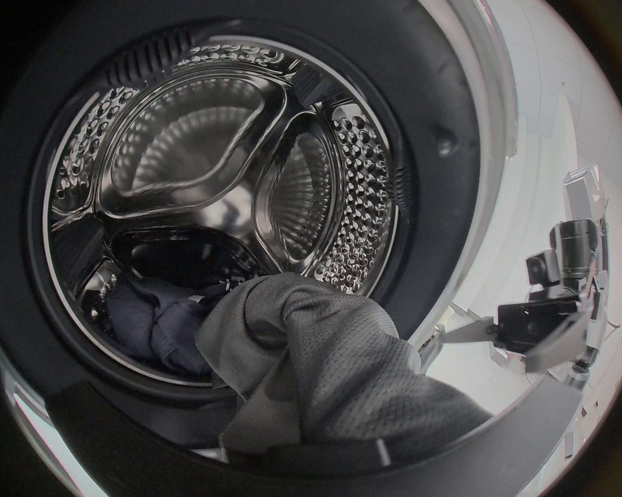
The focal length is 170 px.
Is it the drum at (x=194, y=149) or pixel (x=185, y=232) that's closer to the camera? Tell me briefly. The drum at (x=194, y=149), it seems.
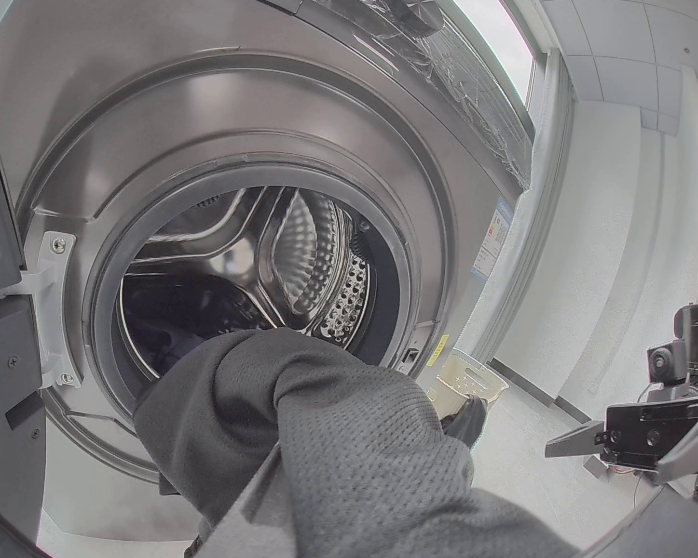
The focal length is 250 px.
Is it pixel (x=533, y=347) or the drum at (x=283, y=257) that's closer to the camera? Tell me briefly. The drum at (x=283, y=257), it seems.
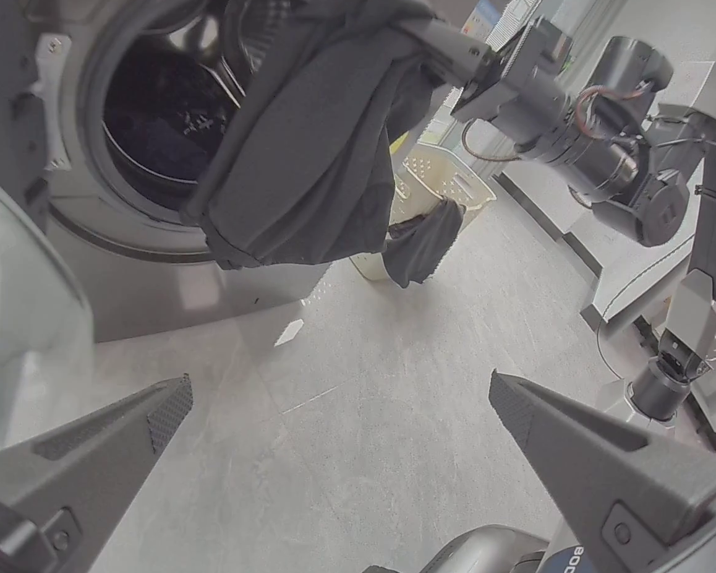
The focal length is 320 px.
Is it pixel (x=519, y=210) or pixel (x=390, y=426) that's closer to the camera? Tell me briefly. Pixel (x=390, y=426), it seems.
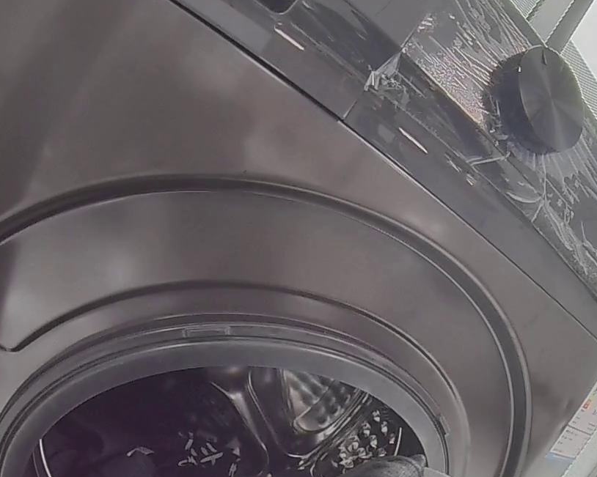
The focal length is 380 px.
Is it pixel (x=103, y=7) or pixel (x=569, y=386) that's closer to the camera? Tell me briefly. Pixel (x=103, y=7), it seems.
